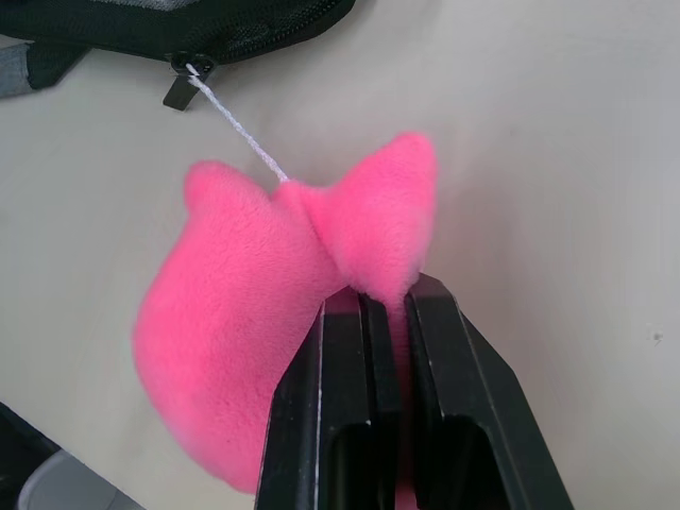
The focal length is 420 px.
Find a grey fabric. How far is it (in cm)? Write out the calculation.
Position in the image: (15, 84)
Opposite edges: (12, 46), (15, 93)
Span in pixels = sqrt((15 - 12)^2 + (93 - 46)^2) = 47 px
Real span: about 2.3 cm
Depth = focal length * real span / span in pixels = 420 * 2.3 / 47 = 20.6 cm
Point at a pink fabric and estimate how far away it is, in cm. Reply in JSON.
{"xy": [230, 307], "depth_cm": 9.5}
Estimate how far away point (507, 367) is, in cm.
6.4
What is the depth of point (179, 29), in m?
0.149
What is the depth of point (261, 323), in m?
0.094
